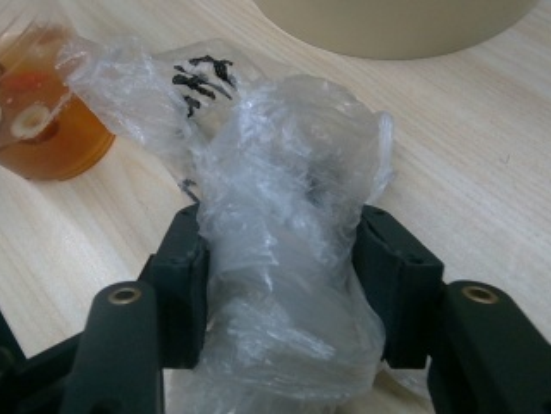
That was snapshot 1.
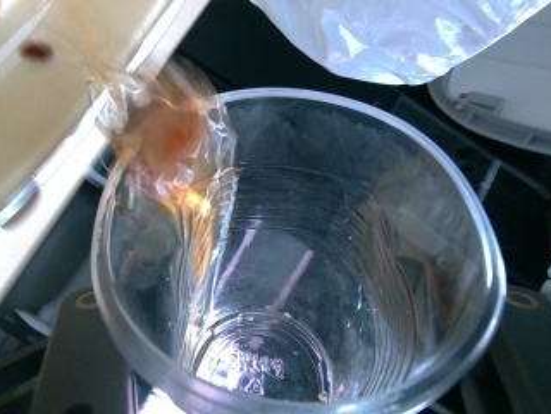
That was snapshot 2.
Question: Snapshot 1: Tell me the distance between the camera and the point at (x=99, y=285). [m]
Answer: 0.12 m

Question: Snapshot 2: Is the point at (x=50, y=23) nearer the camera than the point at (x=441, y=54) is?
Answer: Yes

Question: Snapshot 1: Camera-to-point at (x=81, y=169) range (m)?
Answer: 0.14 m

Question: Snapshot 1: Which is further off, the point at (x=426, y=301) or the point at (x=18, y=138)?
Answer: The point at (x=18, y=138)

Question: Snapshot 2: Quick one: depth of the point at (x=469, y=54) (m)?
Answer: 0.22 m

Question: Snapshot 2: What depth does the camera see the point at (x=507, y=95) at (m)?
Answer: 0.29 m

